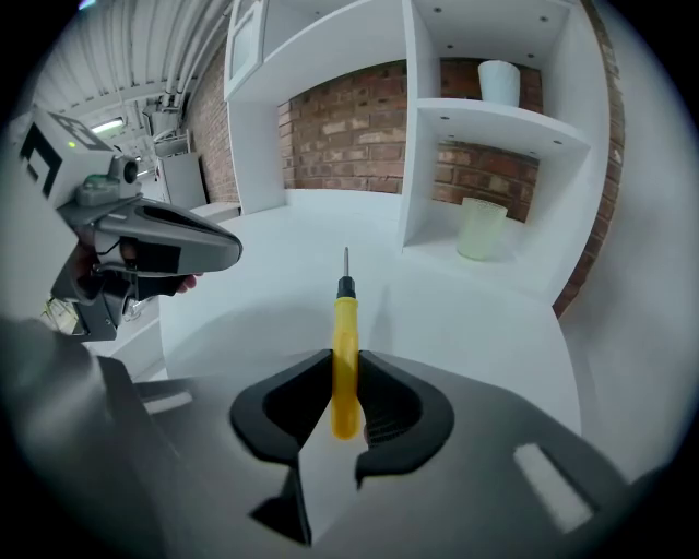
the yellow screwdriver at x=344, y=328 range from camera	11.7 centimeters
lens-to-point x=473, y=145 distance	33.1 centimeters
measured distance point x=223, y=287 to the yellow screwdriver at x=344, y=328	21.4 centimeters
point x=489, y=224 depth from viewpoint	21.1 centimeters
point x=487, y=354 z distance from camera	12.4 centimeters
